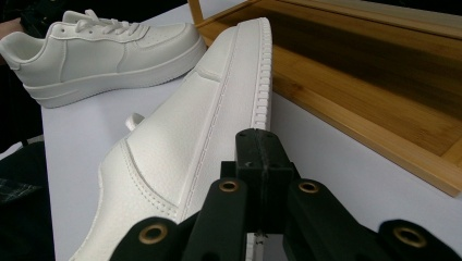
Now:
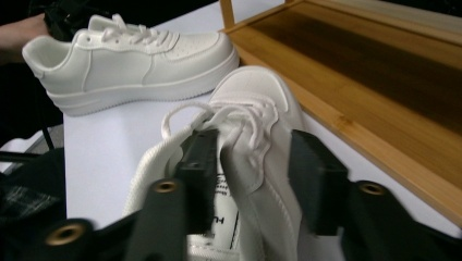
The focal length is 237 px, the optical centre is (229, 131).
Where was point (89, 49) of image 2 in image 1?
[64, 39]
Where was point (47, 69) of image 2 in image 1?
[23, 60]
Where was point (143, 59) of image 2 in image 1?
[116, 47]
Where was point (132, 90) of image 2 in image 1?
[108, 79]
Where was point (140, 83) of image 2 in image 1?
[114, 71]
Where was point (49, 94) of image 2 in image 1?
[26, 86]
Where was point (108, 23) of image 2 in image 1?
[81, 16]
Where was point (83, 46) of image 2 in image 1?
[58, 37]
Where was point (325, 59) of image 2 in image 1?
[282, 42]
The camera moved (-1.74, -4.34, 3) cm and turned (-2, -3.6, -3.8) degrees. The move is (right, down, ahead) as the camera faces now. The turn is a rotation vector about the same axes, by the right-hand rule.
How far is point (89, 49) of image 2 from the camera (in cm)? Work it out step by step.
In image 1: (64, 39)
Lens distortion: small
With the camera's turn undone = (64, 39) rotated by (2, 3.6, 3.8) degrees = (89, 23)
Parallax in y = 23 - 49 = -26 px
Pixels from centre = 23 - 131 = -108 px
Depth = (focal length × move down - pixels from centre × move ahead) / parallax = (237 × (-4.34) - (-108) × 3) / (-26) = (-1028.58 - (-324)) / (-26) = -704.58 / (-26) = 27.1 cm
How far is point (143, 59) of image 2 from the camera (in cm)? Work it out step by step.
In image 1: (116, 47)
Lens distortion: small
With the camera's turn undone = (116, 47) rotated by (2, 3.6, 3.8) degrees = (138, 33)
Parallax in y = 33 - 59 = -26 px
Pixels from centre = 33 - 131 = -98 px
Depth = (focal length × move down - pixels from centre × move ahead) / parallax = (237 × (-4.34) - (-98) × 3) / (-26) = (-1028.58 - (-294)) / (-26) = -734.58 / (-26) = 28.3 cm
